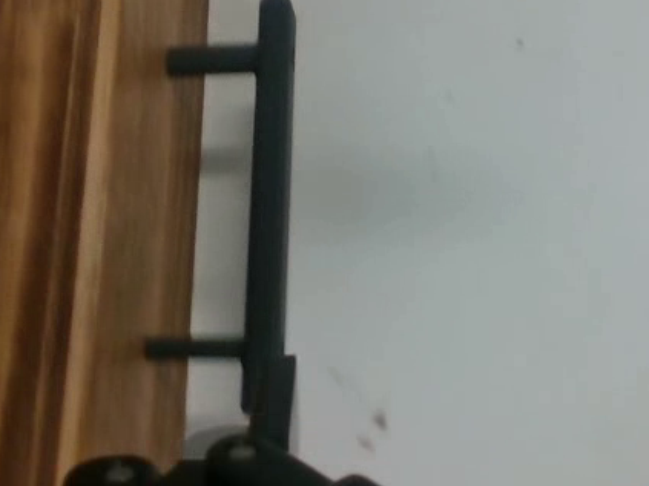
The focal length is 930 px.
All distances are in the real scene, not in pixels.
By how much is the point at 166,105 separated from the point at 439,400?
0.18m

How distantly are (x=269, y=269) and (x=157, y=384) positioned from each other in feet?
0.23

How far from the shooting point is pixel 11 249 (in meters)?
0.31

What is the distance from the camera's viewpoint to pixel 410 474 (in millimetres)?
408

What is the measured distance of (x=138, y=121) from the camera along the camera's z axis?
0.36 metres

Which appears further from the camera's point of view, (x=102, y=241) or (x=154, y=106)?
(x=154, y=106)

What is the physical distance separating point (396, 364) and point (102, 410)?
0.476 ft

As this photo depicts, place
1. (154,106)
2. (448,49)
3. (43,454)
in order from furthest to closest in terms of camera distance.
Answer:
(448,49) → (154,106) → (43,454)

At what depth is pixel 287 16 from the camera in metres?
0.39

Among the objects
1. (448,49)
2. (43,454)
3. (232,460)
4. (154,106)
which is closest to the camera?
(232,460)

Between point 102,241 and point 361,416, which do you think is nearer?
point 102,241

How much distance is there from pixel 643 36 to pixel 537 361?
162 mm

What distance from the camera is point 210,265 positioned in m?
0.44

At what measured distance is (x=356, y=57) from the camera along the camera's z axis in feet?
1.51

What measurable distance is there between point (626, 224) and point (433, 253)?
0.09 m

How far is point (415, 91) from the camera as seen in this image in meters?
0.45

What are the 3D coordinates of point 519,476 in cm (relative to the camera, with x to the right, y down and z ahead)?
(8.3, 10.0, 39.9)

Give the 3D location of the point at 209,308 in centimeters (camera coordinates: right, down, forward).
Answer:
(-5.4, 3.1, 43.9)

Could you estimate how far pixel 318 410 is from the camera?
0.42 meters

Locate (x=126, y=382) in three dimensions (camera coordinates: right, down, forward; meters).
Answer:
(-0.073, 0.052, 0.349)

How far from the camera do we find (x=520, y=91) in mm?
439

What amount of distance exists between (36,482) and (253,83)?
0.778 ft

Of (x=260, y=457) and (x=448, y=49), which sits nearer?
(x=260, y=457)
